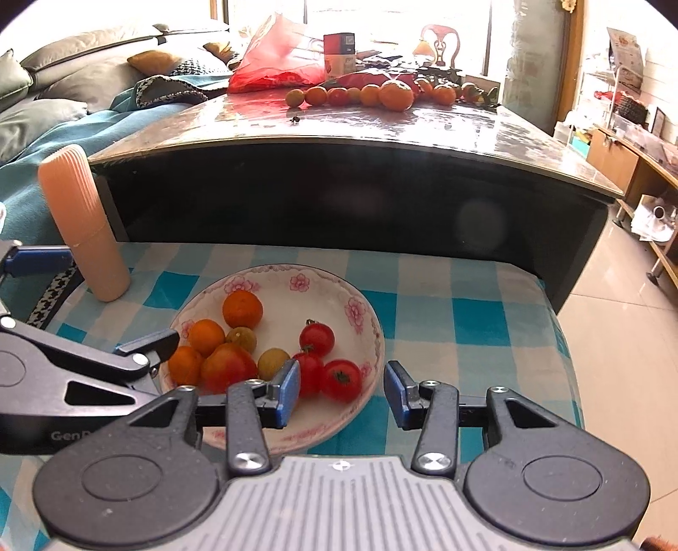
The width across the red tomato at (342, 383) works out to 2.6 cm.
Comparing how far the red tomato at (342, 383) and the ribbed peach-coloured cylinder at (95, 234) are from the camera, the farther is the ribbed peach-coloured cylinder.
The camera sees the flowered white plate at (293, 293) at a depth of 30.3 cm.
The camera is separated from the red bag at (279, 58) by 55.3 cm.
